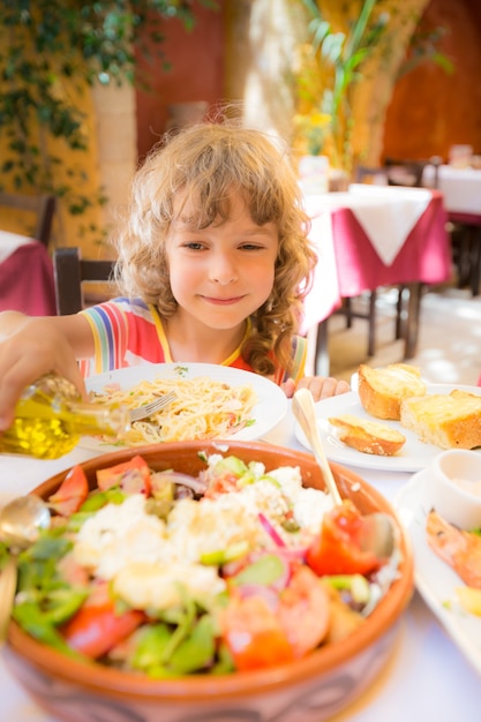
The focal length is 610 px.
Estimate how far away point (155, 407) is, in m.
0.93
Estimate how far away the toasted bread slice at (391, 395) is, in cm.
98.0
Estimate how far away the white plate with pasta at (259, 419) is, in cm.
98.2
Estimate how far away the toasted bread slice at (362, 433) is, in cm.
83.8
